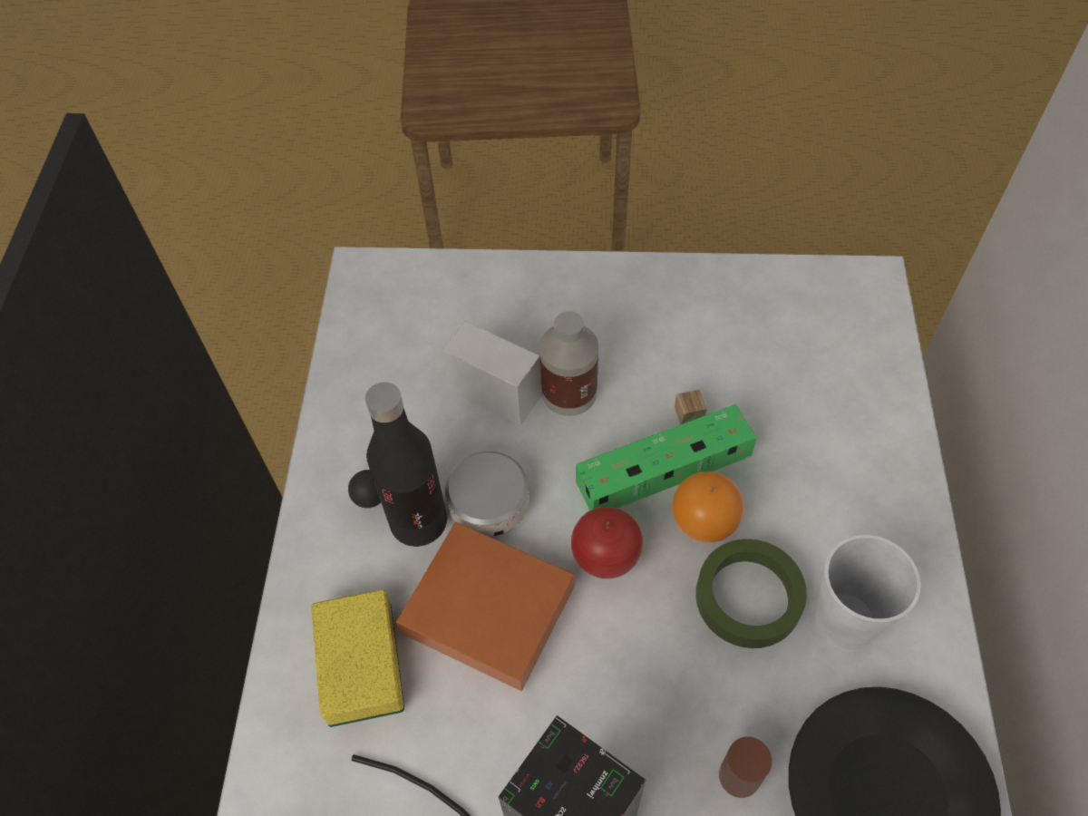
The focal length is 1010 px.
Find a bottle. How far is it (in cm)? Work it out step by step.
Position in the image: (403, 470)
Opposite edges: (372, 474), (432, 454)
Size in pixels = √((432 − 372)² + (474 − 454)²) = 63 px
Physical size ≈ 5.7 cm
Distance from the camera = focal length × physical size ÷ size in pixels = 1010 × 5.7 ÷ 63 = 91.4 cm
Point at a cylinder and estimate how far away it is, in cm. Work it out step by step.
Position in the image: (744, 767)
Opposite edges: (726, 755), (763, 779)
Size in pixels = √((763 − 726)² + (779 − 755)²) = 44 px
Physical size ≈ 3.5 cm
Distance from the camera = focal length × physical size ÷ size in pixels = 1010 × 3.5 ÷ 44 = 80.3 cm
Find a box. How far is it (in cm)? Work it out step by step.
Position in the image: (665, 459)
Opposite edges: (580, 492), (751, 427)
Size in pixels = √((751 − 580)² + (492 − 427)²) = 183 px
Physical size ≈ 19.1 cm
Distance from the camera = focal length × physical size ÷ size in pixels = 1010 × 19.1 ÷ 183 = 105.4 cm
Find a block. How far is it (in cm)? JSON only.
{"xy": [689, 406], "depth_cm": 108.1}
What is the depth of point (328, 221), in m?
2.335
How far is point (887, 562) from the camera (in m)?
0.922
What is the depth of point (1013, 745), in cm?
108.4
